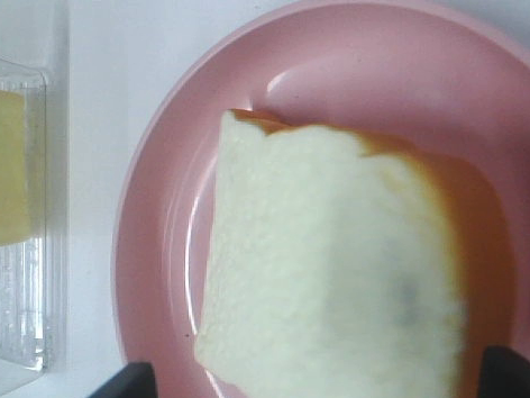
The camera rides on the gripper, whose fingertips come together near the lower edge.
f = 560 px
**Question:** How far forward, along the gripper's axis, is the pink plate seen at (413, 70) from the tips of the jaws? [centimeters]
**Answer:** around 9.8 centimeters

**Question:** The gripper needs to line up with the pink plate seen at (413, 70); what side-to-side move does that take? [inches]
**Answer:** right by 1.5 inches

